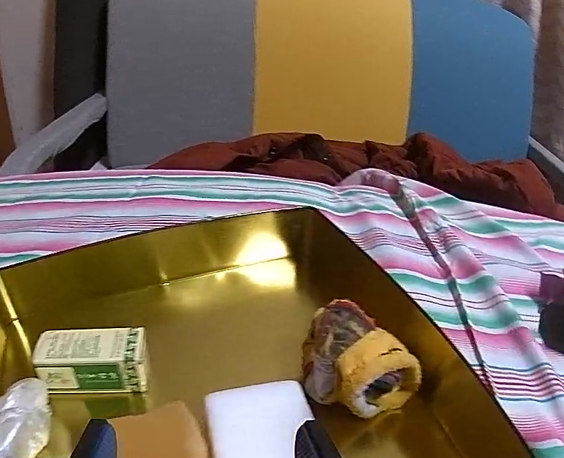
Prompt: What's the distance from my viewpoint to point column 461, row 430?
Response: 21.8cm

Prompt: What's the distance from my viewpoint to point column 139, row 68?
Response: 98.7cm

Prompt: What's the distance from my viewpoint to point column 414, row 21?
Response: 95.5cm

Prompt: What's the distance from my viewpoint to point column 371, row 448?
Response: 22.4cm

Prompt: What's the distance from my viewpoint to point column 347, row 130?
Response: 102.9cm

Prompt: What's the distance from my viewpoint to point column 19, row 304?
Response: 28.6cm

